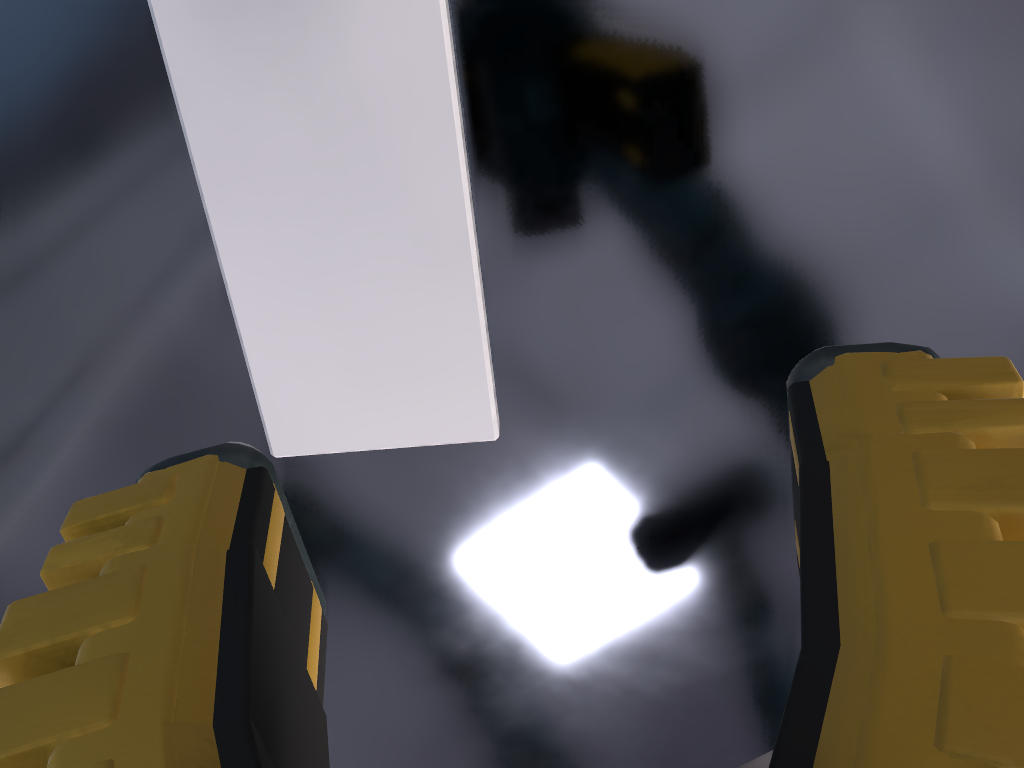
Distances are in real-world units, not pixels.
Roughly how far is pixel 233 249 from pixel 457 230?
0.05 meters

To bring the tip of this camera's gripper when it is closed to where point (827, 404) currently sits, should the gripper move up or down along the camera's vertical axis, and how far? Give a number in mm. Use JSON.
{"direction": "up", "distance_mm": 17}

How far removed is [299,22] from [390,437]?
0.298 ft

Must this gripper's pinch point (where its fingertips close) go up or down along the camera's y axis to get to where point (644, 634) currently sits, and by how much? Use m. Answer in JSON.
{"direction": "down", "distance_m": 0.050}

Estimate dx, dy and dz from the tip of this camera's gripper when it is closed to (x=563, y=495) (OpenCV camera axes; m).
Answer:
(0.009, 0.008, 0.112)

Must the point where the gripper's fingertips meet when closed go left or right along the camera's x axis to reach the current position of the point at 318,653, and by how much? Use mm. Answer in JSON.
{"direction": "left", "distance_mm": 29}

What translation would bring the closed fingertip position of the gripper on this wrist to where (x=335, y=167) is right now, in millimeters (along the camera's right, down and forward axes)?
(-38, -62, 63)

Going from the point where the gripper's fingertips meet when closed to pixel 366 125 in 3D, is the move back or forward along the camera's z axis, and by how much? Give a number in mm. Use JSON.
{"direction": "forward", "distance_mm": 59}

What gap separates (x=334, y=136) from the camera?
0.580 feet

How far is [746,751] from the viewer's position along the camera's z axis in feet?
0.90

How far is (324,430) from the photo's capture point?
0.689ft

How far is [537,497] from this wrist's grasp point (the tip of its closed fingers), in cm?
11.3

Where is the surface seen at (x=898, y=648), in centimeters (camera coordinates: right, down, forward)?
(2.9, 2.0, 6.9)

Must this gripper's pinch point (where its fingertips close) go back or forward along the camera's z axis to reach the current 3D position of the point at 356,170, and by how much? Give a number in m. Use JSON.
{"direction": "forward", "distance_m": 0.063}

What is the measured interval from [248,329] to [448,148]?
6.0 centimetres

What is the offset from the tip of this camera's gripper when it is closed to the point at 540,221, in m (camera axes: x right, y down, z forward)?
(0.003, -0.054, 0.077)

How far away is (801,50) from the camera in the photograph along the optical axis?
0.18 m

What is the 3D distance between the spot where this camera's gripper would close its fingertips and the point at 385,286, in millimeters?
91

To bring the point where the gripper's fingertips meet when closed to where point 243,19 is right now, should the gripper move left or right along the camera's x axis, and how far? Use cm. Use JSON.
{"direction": "left", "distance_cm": 5.3}

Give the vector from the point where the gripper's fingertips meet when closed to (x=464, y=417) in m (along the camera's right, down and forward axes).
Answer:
(-0.014, -0.012, 0.091)
